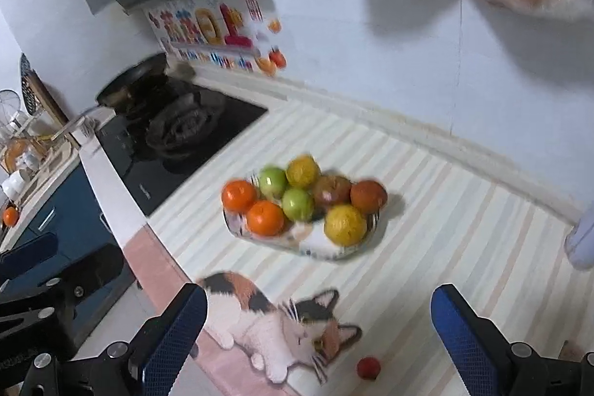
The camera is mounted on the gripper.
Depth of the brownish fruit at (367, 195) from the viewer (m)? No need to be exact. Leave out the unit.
0.43
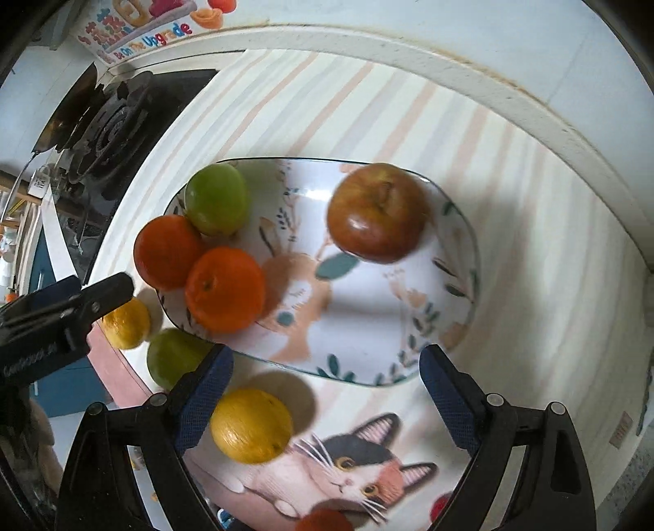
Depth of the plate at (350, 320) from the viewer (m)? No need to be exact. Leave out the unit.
0.18
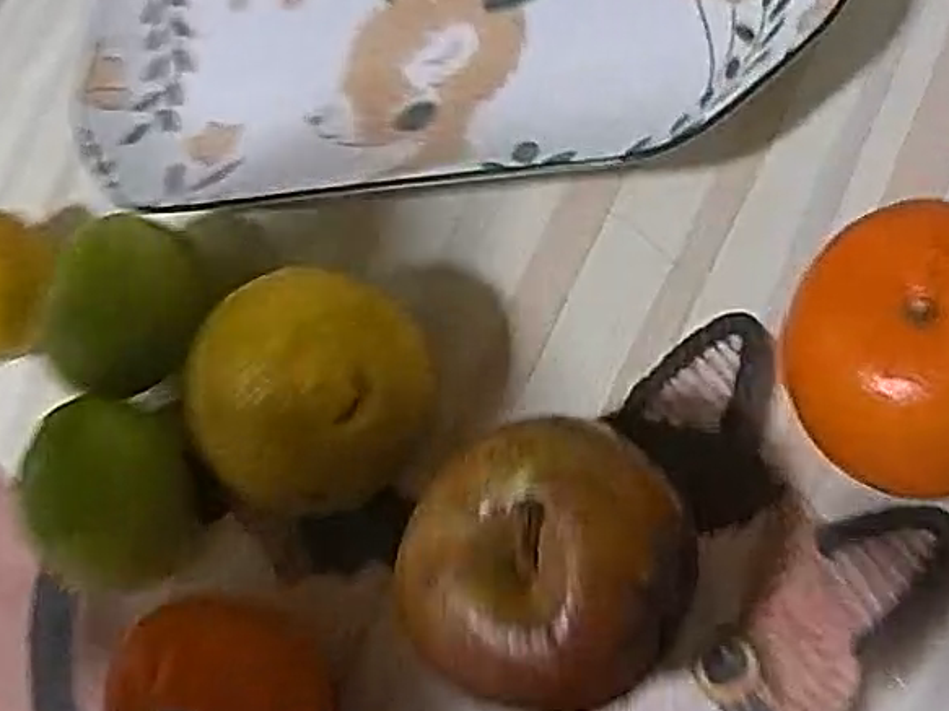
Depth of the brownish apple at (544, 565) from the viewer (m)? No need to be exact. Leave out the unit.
0.20
